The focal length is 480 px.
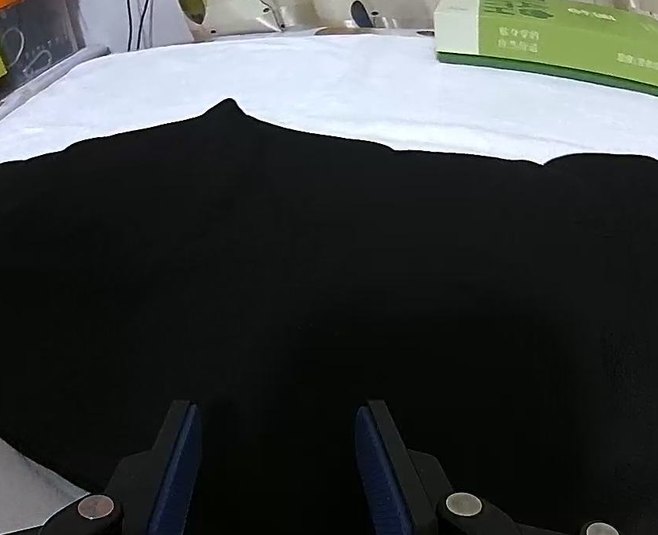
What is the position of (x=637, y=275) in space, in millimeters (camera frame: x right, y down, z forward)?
(119, 1, 157)

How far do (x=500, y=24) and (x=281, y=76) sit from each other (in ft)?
0.609

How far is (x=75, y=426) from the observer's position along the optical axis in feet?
0.460

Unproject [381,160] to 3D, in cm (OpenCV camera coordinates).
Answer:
(2.6, -5.2, 23.1)

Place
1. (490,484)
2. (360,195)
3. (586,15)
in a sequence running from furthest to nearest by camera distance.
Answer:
(586,15) > (360,195) > (490,484)

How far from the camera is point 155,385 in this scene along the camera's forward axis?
0.492 ft

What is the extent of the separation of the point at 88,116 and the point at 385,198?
0.308 meters

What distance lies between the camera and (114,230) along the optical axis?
8.33 inches

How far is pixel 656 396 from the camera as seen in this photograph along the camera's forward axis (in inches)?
4.72

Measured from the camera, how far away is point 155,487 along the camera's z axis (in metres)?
0.078

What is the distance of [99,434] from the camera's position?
13.7 cm

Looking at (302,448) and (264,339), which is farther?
(264,339)

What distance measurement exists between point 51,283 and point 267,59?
0.308 m

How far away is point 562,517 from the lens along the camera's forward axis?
104 millimetres

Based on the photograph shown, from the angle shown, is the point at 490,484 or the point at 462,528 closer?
the point at 462,528

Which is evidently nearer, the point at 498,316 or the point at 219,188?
the point at 498,316

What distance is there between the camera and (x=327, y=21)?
50.9cm

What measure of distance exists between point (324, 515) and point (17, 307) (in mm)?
164

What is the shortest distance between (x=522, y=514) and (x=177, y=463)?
8.8 centimetres

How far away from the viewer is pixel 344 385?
14.3cm

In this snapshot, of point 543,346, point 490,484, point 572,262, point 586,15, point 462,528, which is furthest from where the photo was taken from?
point 586,15

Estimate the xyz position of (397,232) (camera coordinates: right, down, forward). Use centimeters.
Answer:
(2.7, -1.4, 18.9)

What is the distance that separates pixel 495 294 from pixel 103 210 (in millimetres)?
189
